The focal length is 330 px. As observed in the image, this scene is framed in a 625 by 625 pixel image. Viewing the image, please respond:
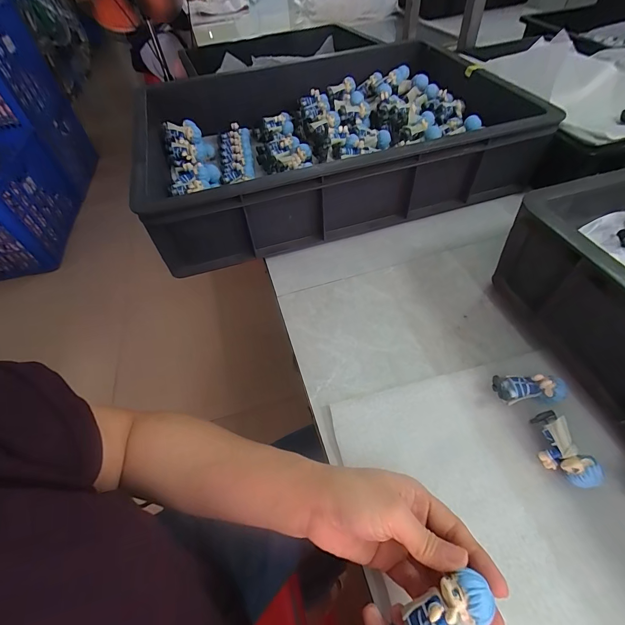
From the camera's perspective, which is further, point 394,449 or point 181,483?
point 394,449

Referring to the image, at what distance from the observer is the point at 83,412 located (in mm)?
244

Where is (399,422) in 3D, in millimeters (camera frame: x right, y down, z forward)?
(86, 109, 325)

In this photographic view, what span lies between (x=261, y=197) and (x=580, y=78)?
74.3 centimetres

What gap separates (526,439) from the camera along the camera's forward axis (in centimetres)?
30.9

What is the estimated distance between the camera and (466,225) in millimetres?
511

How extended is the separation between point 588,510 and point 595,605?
0.208 ft

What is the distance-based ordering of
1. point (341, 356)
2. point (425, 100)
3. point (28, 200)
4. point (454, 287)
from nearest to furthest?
point (341, 356), point (454, 287), point (425, 100), point (28, 200)

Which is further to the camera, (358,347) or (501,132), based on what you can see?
(501,132)

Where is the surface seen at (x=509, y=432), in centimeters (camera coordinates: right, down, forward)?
(19.0, 11.6, 31.6)

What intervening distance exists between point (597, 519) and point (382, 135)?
0.562 m

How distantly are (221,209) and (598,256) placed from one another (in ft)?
1.227

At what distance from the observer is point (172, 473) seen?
26.0cm

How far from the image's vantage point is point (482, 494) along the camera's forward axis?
28.4cm

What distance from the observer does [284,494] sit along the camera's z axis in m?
0.238

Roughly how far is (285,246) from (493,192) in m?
0.356

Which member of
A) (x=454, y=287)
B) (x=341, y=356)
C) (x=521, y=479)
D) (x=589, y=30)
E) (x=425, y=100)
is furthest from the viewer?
(x=589, y=30)

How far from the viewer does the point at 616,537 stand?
25.9cm

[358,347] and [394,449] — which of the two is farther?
[358,347]

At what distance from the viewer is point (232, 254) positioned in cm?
46.6

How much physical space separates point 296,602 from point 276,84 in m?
0.918

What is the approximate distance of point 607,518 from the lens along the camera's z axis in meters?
0.266

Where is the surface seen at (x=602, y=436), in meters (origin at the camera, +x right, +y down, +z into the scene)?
(0.272, 0.116, 0.307)
